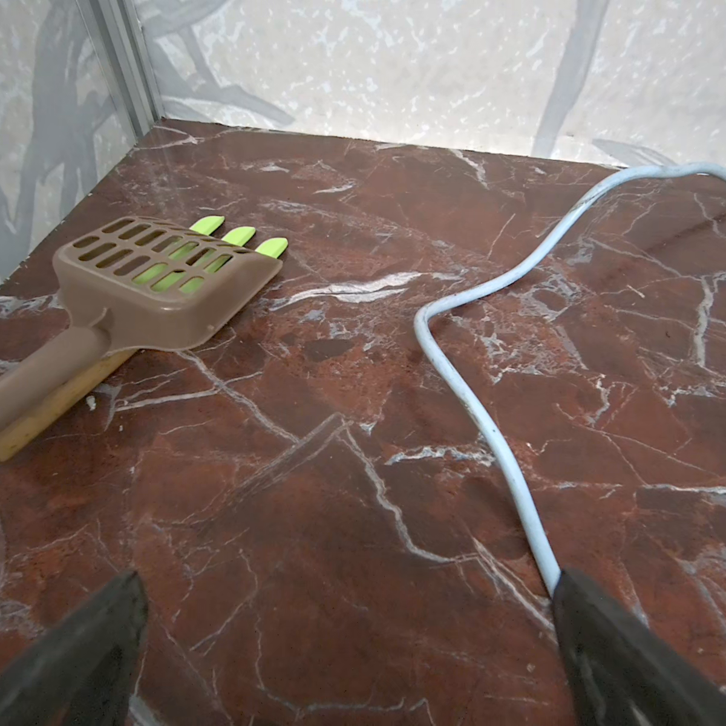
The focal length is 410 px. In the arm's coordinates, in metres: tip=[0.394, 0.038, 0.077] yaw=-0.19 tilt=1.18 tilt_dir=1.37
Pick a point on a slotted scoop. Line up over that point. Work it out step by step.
Slotted scoop: pixel (155, 283)
Spot straight below the gripper: (346, 641)
Error right in the image ~ -0.092 m
Error up in the image ~ 0.129 m
Image right, in the arm's axes = (cos(yaw), sin(yaw)) = (cos(-0.19), sin(-0.19)) = (0.982, -0.189)
Image up, in the arm's axes = (-sin(yaw), cos(yaw)) = (0.189, 0.982)
Move = error right * image right + error up * image up = -0.092 * (0.982, -0.189) + 0.129 * (0.189, 0.982) = (-0.066, 0.144) m
Goal = tip + move = (0.394, 0.038) + (-0.066, 0.144) = (0.328, 0.182) m
Distance to move = sqrt((-0.066)**2 + 0.144**2) = 0.158 m
Lined up before moving (within 0.02 m)? 0.158 >= 0.02, so no
